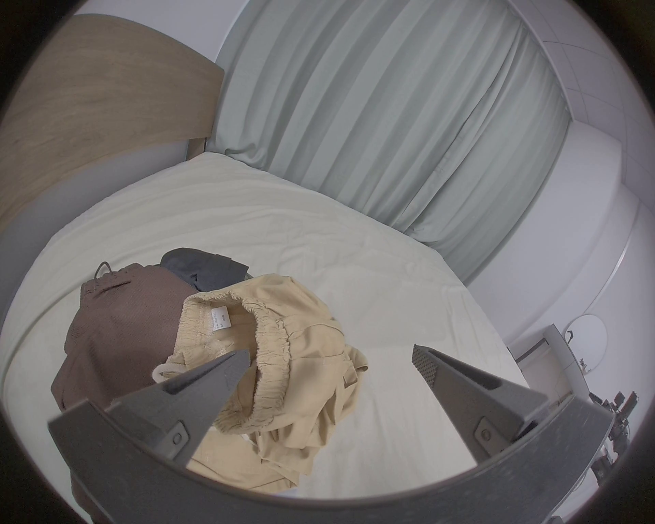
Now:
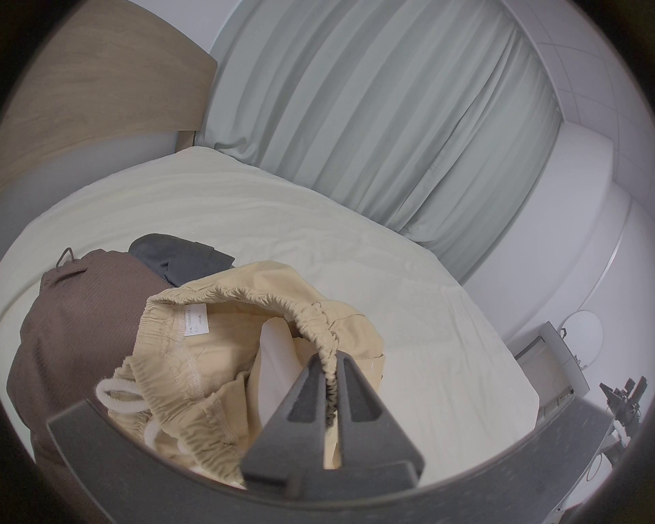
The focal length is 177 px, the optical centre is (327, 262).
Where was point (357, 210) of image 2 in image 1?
[363, 211]
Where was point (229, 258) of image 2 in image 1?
[244, 267]
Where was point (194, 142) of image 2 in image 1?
[206, 148]
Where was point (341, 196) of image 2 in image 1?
[348, 197]
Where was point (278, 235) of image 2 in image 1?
[286, 242]
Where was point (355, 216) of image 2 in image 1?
[360, 218]
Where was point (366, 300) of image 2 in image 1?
[363, 301]
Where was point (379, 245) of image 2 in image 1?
[382, 247]
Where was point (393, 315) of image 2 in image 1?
[388, 315]
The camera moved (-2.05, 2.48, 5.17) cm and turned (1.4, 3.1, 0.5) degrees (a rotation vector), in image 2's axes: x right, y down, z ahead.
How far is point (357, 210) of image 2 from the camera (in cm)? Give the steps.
Same point in image 1: (363, 211)
Lens distortion: small
With the camera's turn undone = (363, 211) rotated by (-1.4, -3.1, -0.5) degrees = (353, 216)
Parallax in y = 216 - 210 = 6 px, too small to triangulate
Depth ≈ 117.4 cm
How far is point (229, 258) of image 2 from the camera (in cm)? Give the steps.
Same point in image 1: (244, 267)
Lens distortion: too large to triangulate
Depth ≈ 25.2 cm
